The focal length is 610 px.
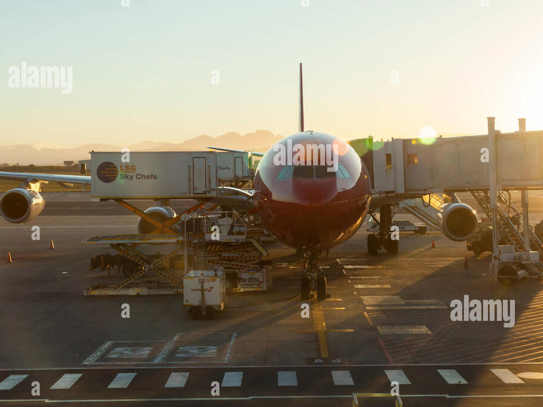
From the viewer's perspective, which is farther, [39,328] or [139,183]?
[139,183]

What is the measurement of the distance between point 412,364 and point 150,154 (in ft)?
76.6

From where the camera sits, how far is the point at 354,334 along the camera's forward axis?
20.3m

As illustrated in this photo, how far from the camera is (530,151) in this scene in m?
27.7

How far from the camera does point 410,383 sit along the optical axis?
50.1ft

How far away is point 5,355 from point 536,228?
31.3 metres

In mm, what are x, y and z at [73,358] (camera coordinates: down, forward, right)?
(4484, 18240, -5714)

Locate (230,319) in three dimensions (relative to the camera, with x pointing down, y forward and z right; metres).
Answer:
(4.32, 23.04, -1.50)

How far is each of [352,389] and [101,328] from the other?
10.7 metres

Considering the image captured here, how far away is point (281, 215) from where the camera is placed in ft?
69.3

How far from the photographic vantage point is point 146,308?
25.6 metres

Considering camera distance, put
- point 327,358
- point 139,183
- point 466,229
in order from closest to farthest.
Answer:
point 327,358, point 466,229, point 139,183

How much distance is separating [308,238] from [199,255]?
34.9 ft

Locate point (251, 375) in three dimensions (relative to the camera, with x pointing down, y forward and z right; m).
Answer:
(4.48, 16.19, -0.52)

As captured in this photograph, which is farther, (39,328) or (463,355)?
(39,328)

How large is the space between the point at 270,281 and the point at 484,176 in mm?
11697

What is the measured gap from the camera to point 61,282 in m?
31.8

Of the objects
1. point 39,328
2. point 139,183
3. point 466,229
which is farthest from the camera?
point 139,183

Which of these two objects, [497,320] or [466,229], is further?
[466,229]

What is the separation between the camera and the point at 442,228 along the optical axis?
29.7 m

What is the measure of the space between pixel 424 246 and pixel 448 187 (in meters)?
14.1

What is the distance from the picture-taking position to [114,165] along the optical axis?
118 feet

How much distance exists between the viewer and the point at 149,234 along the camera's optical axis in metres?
29.7
